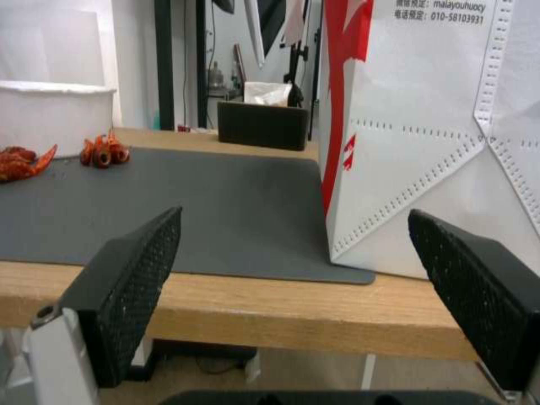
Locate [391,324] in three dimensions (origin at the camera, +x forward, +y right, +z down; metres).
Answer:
(0.189, 0.084, 0.062)

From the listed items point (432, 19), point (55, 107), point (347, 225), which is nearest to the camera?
point (432, 19)

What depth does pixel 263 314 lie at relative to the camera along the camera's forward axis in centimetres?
19.1

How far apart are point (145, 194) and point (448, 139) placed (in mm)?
335

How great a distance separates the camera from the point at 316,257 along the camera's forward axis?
0.848 feet

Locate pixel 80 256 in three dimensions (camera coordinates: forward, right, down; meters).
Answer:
(0.228, -0.159, 0.033)

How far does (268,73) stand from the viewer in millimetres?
2649

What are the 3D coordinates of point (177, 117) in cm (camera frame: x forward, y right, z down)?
(107.9, -36.8, -25.5)

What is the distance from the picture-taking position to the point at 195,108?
4.552 ft

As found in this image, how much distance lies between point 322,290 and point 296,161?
1.223 feet

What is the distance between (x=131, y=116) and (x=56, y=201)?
64.3 centimetres

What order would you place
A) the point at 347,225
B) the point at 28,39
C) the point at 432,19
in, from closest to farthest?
1. the point at 432,19
2. the point at 347,225
3. the point at 28,39

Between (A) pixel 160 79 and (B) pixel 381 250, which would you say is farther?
(A) pixel 160 79

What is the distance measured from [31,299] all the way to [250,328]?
14.5 cm

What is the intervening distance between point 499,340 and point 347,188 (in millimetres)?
140

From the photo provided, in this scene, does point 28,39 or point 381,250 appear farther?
point 28,39

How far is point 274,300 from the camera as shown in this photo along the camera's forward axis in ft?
0.67

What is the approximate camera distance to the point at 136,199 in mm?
343

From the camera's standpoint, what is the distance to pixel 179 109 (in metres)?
1.10

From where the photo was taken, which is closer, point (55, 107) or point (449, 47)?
point (449, 47)

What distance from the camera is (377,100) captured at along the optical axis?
0.19 meters

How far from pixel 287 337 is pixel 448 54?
174 mm

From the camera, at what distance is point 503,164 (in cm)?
17.4
